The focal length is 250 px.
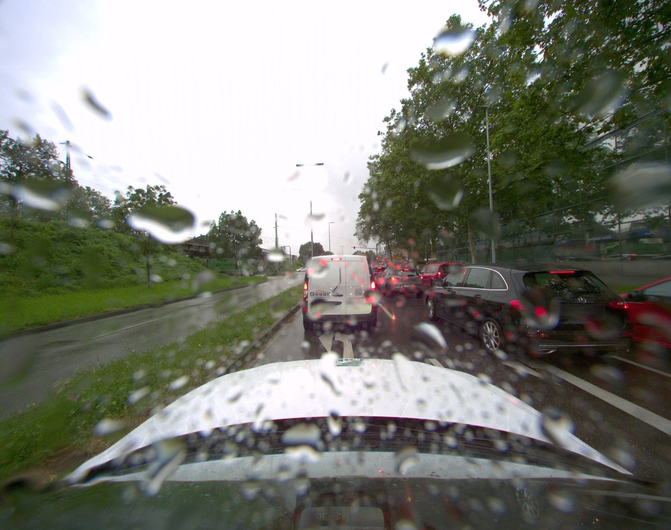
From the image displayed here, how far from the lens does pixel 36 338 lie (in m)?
8.07

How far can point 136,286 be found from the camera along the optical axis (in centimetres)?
1905

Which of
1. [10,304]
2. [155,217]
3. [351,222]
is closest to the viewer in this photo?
[351,222]

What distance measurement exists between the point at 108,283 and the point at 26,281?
367 centimetres

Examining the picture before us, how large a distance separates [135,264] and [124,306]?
52.2 ft

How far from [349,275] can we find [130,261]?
27034 millimetres

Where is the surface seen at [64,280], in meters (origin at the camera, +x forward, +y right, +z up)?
(16.10, -17.68, -1.07)

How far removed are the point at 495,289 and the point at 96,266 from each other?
26.6 m

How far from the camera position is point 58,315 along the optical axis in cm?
904

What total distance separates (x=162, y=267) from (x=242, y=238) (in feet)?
30.0

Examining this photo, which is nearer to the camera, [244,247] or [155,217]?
[155,217]

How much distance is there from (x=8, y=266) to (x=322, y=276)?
21826 millimetres

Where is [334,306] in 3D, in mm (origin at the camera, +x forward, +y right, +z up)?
(5556, -116, -926)

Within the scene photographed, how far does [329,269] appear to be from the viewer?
5.66 m

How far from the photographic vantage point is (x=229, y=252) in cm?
3089

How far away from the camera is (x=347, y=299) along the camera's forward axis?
18.3 feet

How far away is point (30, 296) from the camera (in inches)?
499

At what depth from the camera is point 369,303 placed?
5604 millimetres

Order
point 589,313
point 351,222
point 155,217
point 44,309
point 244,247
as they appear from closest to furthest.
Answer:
point 589,313, point 351,222, point 44,309, point 155,217, point 244,247

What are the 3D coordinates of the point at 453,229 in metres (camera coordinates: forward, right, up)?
(29.23, 13.21, 3.89)

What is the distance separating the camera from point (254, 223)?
32443 millimetres

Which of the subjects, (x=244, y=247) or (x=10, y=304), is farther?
(x=244, y=247)

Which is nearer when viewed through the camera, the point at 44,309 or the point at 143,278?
the point at 44,309
